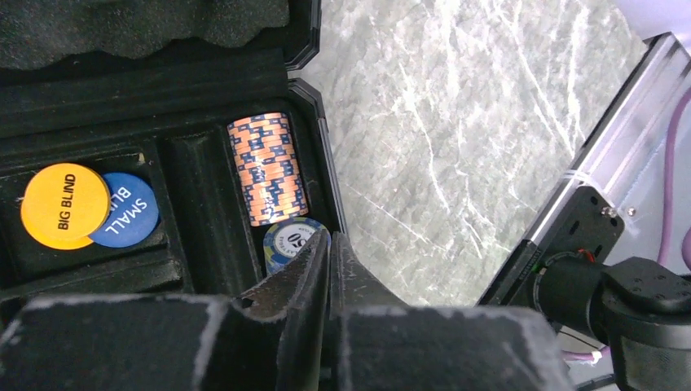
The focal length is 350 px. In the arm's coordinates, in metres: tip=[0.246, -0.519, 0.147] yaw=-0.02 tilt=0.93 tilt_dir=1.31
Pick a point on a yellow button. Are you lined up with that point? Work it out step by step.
Yellow button: at (63, 205)
Going straight down, the gripper lands at: (299, 225)
Error right in the image ≈ -0.140 m
Error up in the image ≈ 0.012 m
Image right, in the arm's axes = (cos(yaw), sin(yaw)) = (cos(-0.02), sin(-0.02)) = (1.000, -0.020)
Image up, in the arm's axes = (-sin(yaw), cos(yaw)) = (0.020, 1.000)
Move = error right × image right + error up × image up = -0.140 × (1.000, -0.020) + 0.012 × (0.020, 1.000) = (-0.140, 0.015) m
Target = tip + move = (0.246, -0.519) + (-0.140, 0.015) = (0.106, -0.504) m
Distance to move = √((-0.140)² + 0.015²) = 0.141 m
Lined up (within 0.02 m)? 0.141 ≥ 0.02, so no
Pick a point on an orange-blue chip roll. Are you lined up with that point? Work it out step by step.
Orange-blue chip roll: at (267, 167)
Going straight down, the gripper lands at: (299, 225)
Error right in the image ≈ -0.019 m
Error up in the image ≈ 0.037 m
Image right, in the arm's axes = (cos(yaw), sin(yaw)) = (cos(-0.02), sin(-0.02)) = (1.000, -0.020)
Image up, in the arm's axes = (-sin(yaw), cos(yaw)) = (0.020, 1.000)
Move = error right × image right + error up × image up = -0.019 × (1.000, -0.020) + 0.037 × (0.020, 1.000) = (-0.018, 0.037) m
Target = tip + move = (0.246, -0.519) + (-0.018, 0.037) = (0.228, -0.482) m
Distance to move = √((-0.018)² + 0.037²) = 0.041 m
Lined up (within 0.02 m)? 0.041 ≥ 0.02, so no
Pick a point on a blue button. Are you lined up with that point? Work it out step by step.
Blue button: at (130, 210)
Going straight down, the gripper lands at: (299, 225)
Error right in the image ≈ -0.104 m
Error up in the image ≈ 0.009 m
Image right, in the arm's axes = (cos(yaw), sin(yaw)) = (cos(-0.02), sin(-0.02)) = (1.000, -0.020)
Image up, in the arm's axes = (-sin(yaw), cos(yaw)) = (0.020, 1.000)
Move = error right × image right + error up × image up = -0.104 × (1.000, -0.020) + 0.009 × (0.020, 1.000) = (-0.104, 0.011) m
Target = tip + move = (0.246, -0.519) + (-0.104, 0.011) = (0.142, -0.508) m
Distance to move = √((-0.104)² + 0.011²) = 0.105 m
Lined up (within 0.02 m)? 0.105 ≥ 0.02, so no
